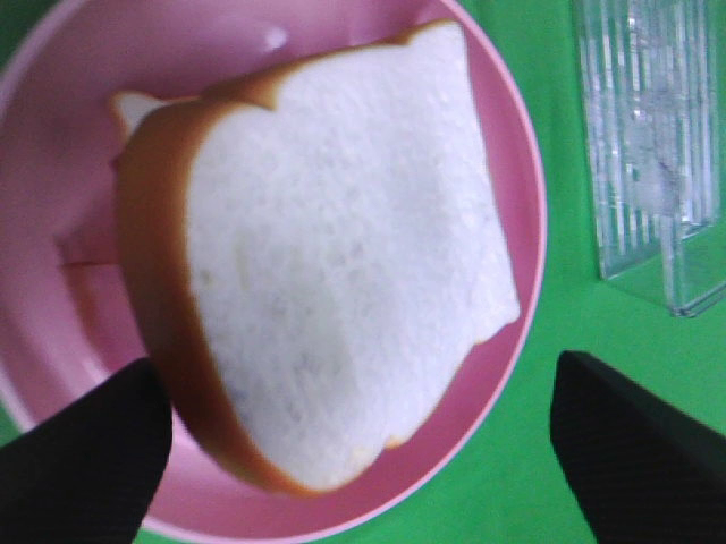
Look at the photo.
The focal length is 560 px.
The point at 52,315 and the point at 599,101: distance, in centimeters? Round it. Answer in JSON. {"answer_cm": 26}
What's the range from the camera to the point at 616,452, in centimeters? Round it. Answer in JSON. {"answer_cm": 10}
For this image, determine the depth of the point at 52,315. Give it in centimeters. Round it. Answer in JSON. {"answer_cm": 17}
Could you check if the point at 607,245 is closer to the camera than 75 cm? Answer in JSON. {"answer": true}
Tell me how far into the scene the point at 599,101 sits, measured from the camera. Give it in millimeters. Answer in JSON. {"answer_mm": 286}
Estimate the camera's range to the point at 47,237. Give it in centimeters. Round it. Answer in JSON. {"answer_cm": 16}
